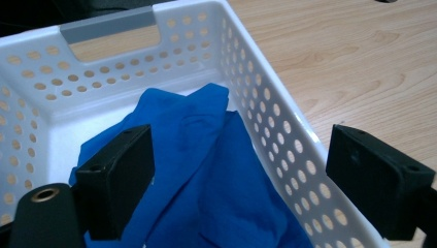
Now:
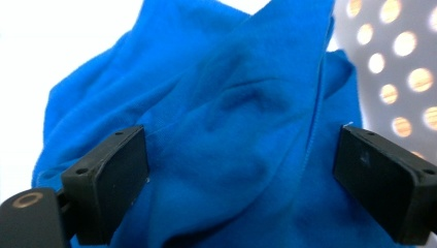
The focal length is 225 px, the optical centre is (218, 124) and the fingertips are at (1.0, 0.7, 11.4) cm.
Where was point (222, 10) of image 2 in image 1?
[177, 97]
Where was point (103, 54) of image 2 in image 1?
[117, 124]
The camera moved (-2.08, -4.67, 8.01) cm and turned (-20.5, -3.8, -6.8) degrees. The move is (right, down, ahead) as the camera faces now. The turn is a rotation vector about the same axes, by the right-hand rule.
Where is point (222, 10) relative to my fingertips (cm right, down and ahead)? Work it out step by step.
Same point in image 1: (177, 97)
Lens distortion: small
Corrected for the turn = (177, 97) rotated by (20.5, 3.8, 6.8) degrees = (197, 4)
Parallax in x = 197 − 222 = -25 px
Pixels from centre = 197 − 218 = -21 px
Depth = (focal length × move right − pixels from centre × move ahead) / parallax = (225 × (-2.08) − (-21) × 8.01) / (-25) = (-468 − (-168.21)) / (-25) = -299.79 / (-25) = 12.0 cm
Right of the camera = (x − centre x) × depth / focal length = (222 − 218) × 12.0 / 225 = 0.2 cm
Down from the camera = (y − centre y) × depth / focal length = (10 − 124) × 12.0 / 225 = -6.1 cm
Offset = (right, down, depth) − fingertips = (0.2, -6.1, 12.0) − (1.0, 0.7, 11.4) = (-0.8, -6.8, 0.6) cm
Would closing now pinch that exact spot? no
